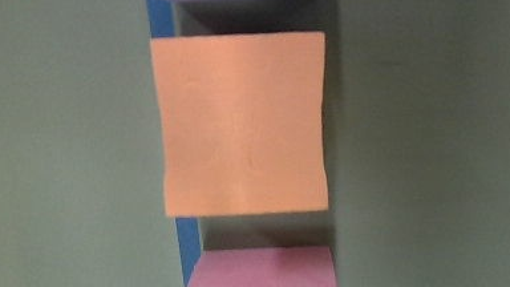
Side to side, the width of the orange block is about 5.4 centimeters.
